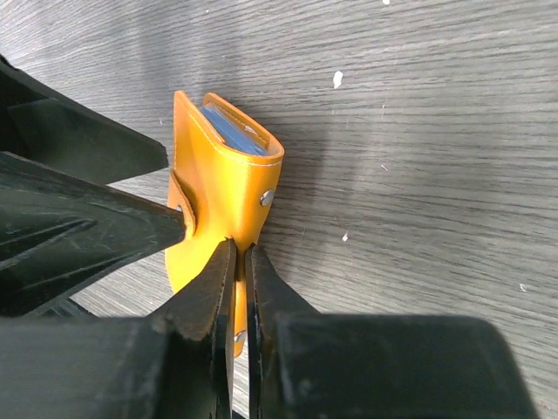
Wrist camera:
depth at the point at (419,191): 13.5 centimeters
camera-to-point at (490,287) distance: 12.8 centimeters
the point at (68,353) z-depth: 3.1 centimeters
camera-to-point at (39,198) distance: 11.4 centimeters
